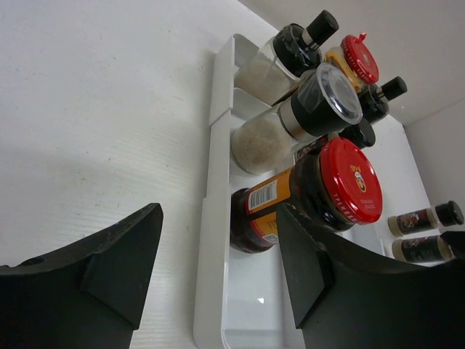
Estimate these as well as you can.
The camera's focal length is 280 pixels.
range to the white divided plastic tray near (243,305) from gripper tips (m): 0.159
